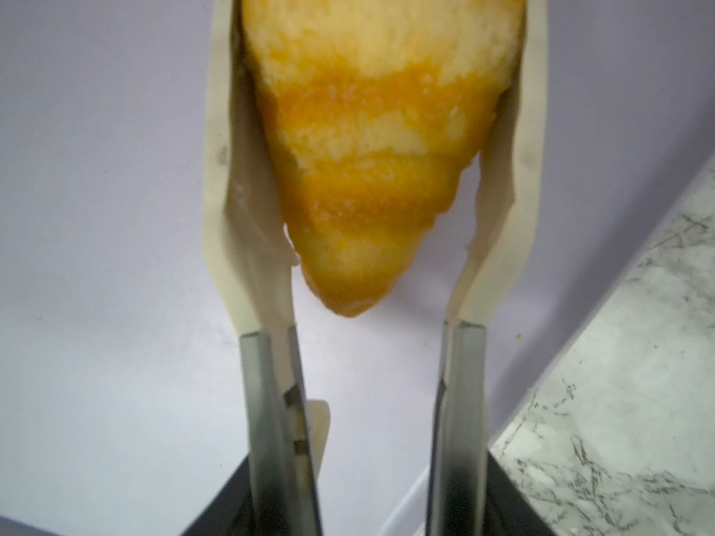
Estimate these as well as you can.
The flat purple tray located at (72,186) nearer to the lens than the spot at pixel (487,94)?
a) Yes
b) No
b)
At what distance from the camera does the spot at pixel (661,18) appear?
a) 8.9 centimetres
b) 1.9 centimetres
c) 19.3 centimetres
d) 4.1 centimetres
a)
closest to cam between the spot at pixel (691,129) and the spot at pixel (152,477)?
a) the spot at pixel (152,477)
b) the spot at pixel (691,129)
b)
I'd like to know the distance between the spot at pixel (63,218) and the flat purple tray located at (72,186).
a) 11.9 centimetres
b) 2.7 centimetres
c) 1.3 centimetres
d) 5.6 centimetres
c)
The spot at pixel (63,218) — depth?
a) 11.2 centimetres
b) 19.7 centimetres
a)
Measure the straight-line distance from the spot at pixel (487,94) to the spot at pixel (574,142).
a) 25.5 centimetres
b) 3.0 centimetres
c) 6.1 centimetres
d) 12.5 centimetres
c)
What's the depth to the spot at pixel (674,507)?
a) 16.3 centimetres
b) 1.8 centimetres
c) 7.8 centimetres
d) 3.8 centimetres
a)
